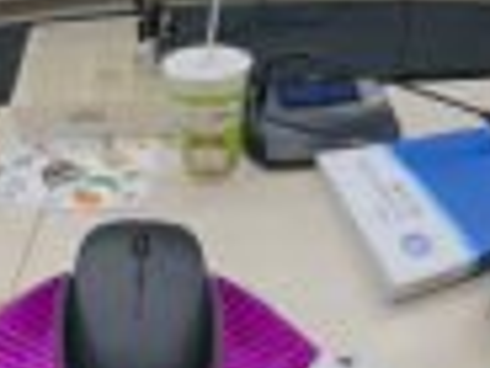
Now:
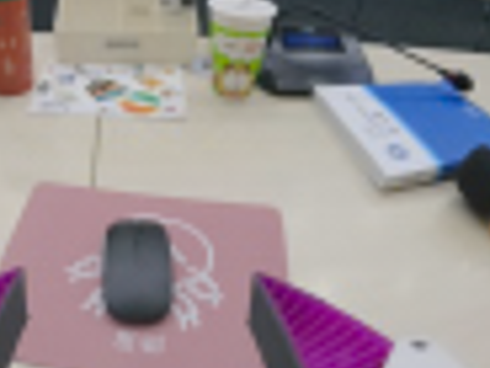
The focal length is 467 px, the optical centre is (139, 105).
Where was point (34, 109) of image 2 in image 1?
out of view
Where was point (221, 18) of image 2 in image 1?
[176, 83]
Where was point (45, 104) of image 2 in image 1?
out of view
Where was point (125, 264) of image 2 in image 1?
out of view
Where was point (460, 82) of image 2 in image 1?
out of view
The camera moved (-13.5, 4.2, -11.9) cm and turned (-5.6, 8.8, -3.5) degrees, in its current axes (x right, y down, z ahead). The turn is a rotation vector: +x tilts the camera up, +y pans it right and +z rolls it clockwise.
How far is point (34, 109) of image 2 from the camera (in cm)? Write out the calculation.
In image 1: out of view, so can't triangulate
Depth by eye ≈ 61.8 cm
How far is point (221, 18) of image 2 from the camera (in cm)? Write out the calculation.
In image 1: (176, 83)
Lens distortion: small
Without the rotation = (176, 83) rotated by (5.6, -8.8, 3.5) degrees = (107, 37)
Shift in x = 107 − 221 = -114 px
Pixels from centre = 107 − 139 = -32 px
Depth = (focal length × move right − pixels from centre × move ahead) / shift = (467 × (-13.5) − (-32) × (-11.9)) / (-114) = (-6304.5 − 380.8) / (-114) = -6685.3 / (-114) = 58.6 cm
